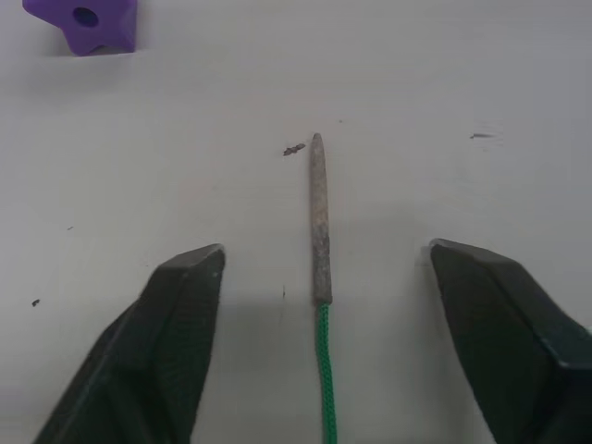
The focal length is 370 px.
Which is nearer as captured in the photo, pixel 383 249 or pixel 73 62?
pixel 383 249

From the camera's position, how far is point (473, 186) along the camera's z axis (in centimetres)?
11.2

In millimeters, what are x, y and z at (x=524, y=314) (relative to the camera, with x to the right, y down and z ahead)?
(40, 16, 62)

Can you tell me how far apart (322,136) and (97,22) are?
0.290 ft

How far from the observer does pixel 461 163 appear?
11.5cm

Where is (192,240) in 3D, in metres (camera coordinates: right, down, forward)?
(-0.029, 0.006, 0.104)

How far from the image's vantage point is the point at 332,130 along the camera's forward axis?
11.9 cm

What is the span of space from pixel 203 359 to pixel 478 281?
2.48 inches

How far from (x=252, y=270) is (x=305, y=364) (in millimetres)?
28

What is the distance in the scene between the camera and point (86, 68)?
5.30 inches

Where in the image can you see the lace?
(321, 277)

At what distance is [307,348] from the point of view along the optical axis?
3.60 inches

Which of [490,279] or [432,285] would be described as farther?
[432,285]

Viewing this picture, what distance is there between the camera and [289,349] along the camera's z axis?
3.59 inches

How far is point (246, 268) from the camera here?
0.330 feet

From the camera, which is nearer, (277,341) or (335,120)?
(277,341)

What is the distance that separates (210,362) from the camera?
9.0 centimetres

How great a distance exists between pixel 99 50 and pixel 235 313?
0.377 feet
